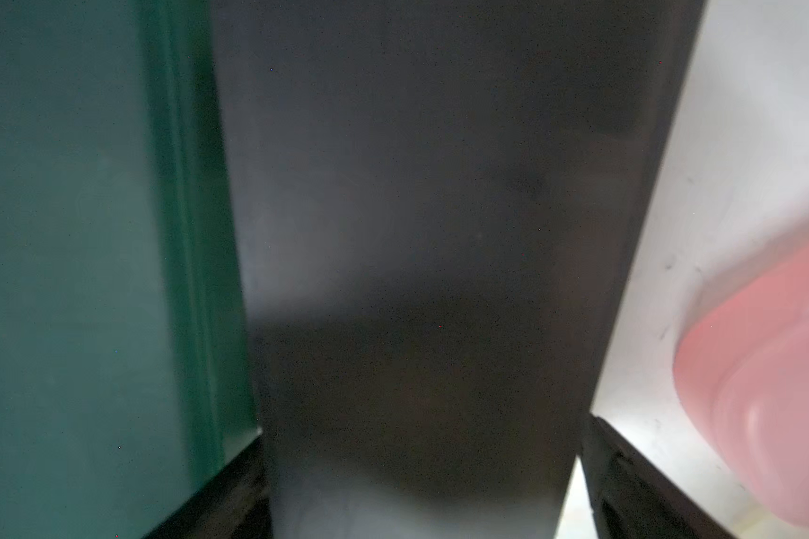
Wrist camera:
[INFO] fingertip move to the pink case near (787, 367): 8.3 cm right, 3.1 cm up and 0.6 cm back
